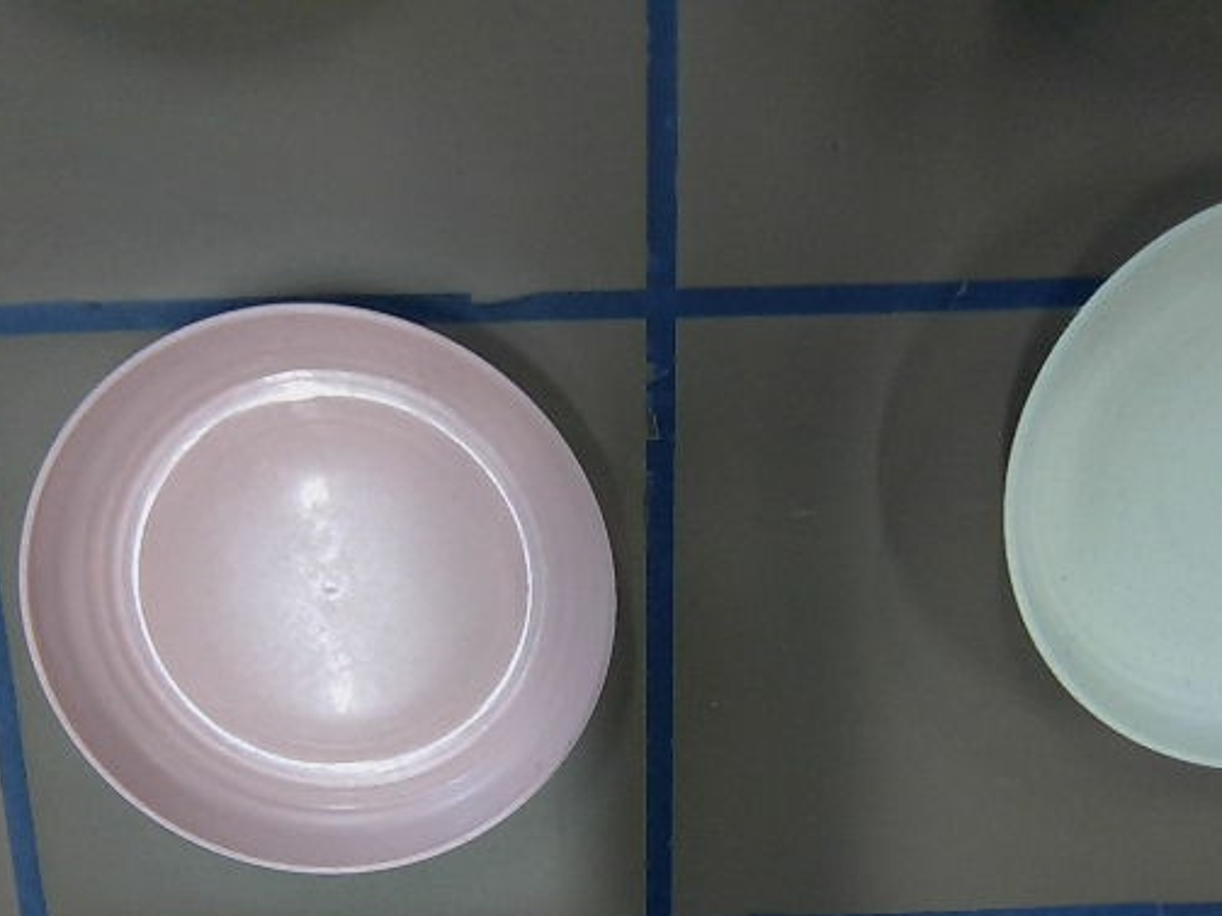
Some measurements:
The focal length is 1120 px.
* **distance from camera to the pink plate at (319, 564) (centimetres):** 39.2
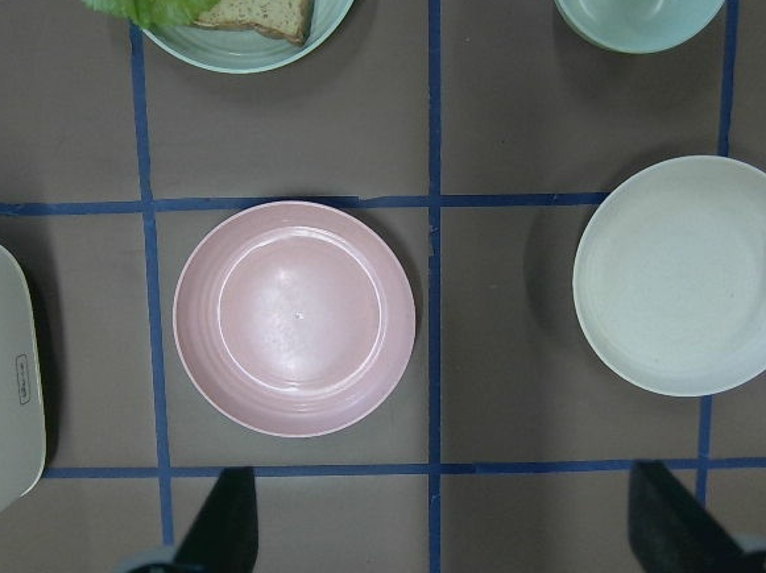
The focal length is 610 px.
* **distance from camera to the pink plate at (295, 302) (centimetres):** 53.2
